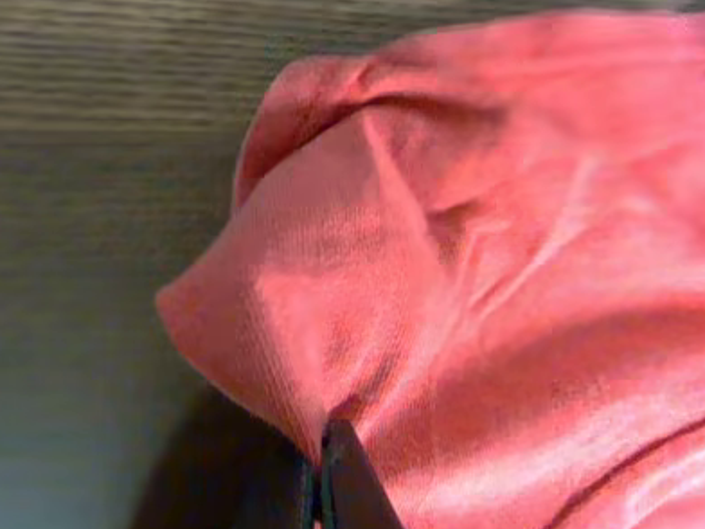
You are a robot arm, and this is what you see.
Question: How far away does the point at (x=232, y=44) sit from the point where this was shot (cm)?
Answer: 14.2

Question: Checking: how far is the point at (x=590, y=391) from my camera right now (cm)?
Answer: 16.3

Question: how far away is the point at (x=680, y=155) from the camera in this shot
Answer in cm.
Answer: 17.0

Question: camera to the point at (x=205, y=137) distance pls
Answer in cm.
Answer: 14.3

